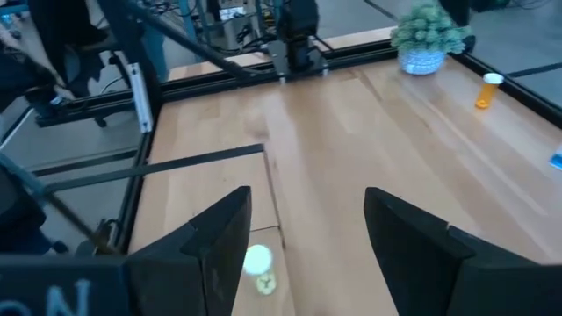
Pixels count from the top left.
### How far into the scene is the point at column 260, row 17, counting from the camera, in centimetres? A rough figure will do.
About 301 centimetres.

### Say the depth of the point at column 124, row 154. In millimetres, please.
It's about 1818 millimetres away.

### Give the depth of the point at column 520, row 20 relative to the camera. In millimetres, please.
Depth: 2702 millimetres.

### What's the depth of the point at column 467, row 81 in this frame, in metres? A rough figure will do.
I'd say 0.61 metres.

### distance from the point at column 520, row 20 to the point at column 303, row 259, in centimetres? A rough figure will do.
Close to 357 centimetres.

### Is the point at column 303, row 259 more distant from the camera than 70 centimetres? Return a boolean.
False

